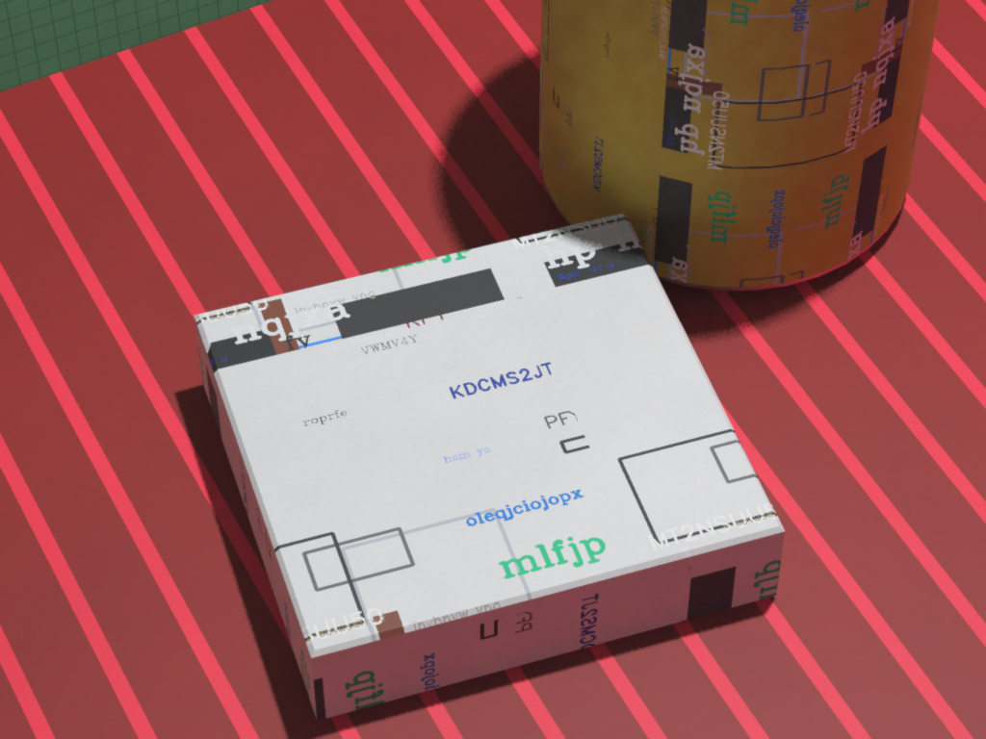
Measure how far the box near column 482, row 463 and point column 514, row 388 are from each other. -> Roughly 18 mm
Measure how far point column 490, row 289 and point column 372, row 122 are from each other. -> Roughly 72 mm
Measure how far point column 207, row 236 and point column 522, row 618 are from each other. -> Roughly 120 mm
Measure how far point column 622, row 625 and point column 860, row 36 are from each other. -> Roughly 111 mm
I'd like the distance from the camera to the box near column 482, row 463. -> Roughly 458 mm
